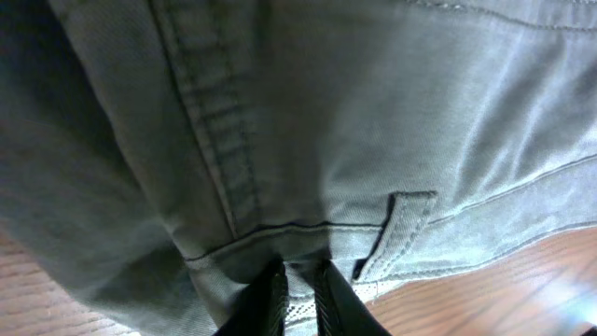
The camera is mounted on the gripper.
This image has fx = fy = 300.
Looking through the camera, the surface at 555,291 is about 29 centimetres away.
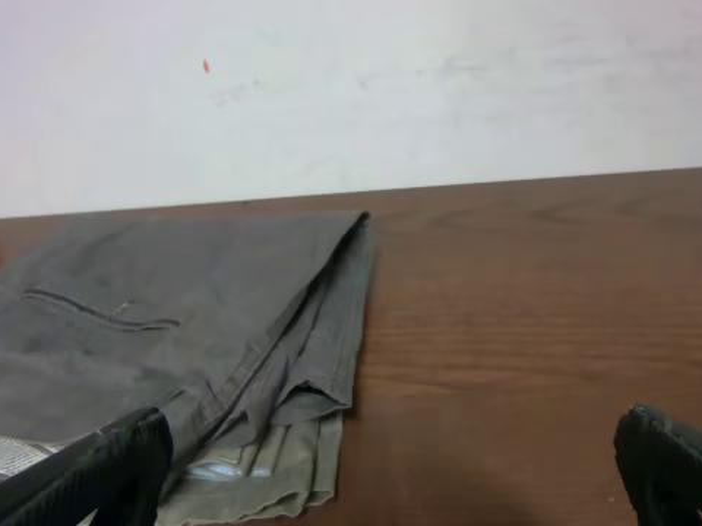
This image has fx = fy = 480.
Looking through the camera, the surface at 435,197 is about 57 centimetres away.
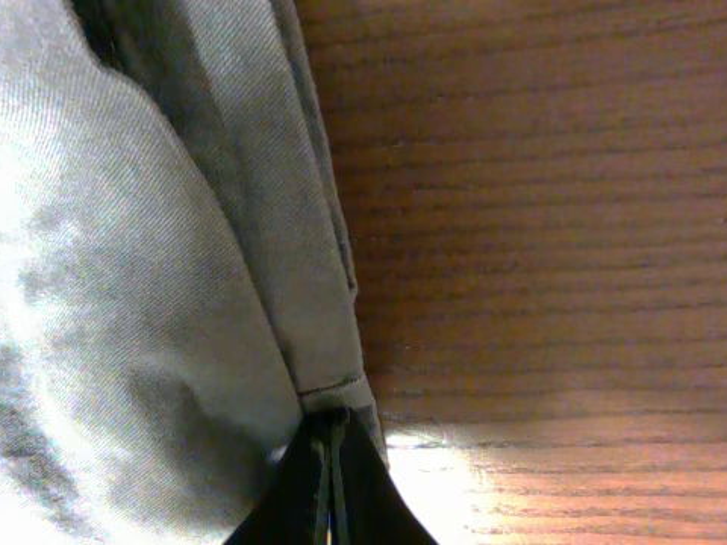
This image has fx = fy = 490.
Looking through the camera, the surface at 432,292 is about 9 centimetres away.
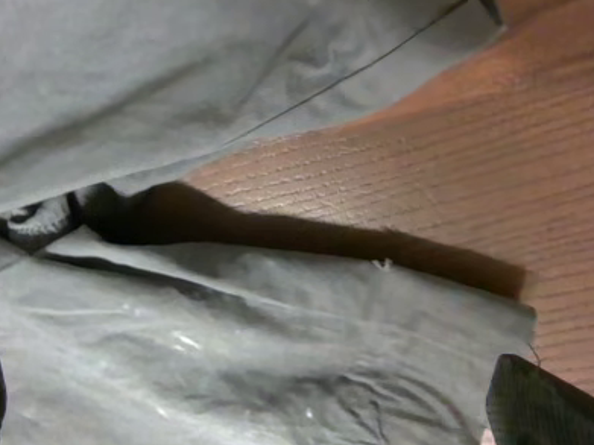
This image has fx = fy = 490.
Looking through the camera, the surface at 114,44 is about 18 centimetres away.
